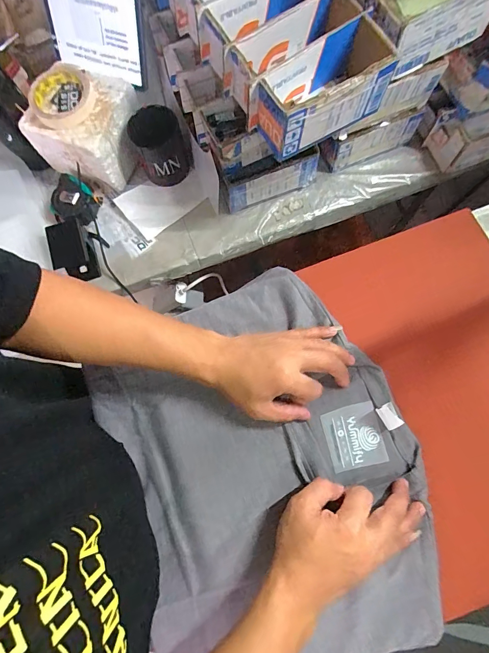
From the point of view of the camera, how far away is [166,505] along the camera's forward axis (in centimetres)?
40.9

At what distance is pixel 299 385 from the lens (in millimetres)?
368

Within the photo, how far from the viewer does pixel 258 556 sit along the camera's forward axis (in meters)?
0.382

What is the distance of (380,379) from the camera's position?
0.409 meters

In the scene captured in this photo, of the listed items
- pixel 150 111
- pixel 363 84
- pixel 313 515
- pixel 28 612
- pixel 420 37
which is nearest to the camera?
pixel 28 612

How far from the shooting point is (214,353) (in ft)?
1.214

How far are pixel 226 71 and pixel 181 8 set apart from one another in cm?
12.0

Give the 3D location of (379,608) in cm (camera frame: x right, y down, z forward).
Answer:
(13.4, 28.1, 35.9)

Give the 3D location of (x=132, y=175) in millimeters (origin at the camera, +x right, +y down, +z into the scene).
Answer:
(-198, -267, 639)

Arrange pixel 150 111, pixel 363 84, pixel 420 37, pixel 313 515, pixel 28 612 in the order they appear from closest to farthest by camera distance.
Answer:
pixel 28 612 → pixel 313 515 → pixel 363 84 → pixel 420 37 → pixel 150 111

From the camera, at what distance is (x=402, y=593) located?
0.361 m

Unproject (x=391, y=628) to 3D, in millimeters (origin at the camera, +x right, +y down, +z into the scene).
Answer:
(145, 297, 355)

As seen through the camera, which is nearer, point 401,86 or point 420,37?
point 420,37

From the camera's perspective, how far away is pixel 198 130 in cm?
52.6

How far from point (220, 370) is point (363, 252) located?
0.786 ft

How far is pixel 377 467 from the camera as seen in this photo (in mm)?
391

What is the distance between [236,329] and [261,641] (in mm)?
291

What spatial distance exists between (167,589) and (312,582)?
166 millimetres

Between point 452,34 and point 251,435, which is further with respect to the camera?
point 452,34

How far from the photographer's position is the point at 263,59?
17.74 inches

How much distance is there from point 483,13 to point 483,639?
30.03 inches

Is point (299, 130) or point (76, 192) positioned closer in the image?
point (299, 130)

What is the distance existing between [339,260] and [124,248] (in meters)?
0.367
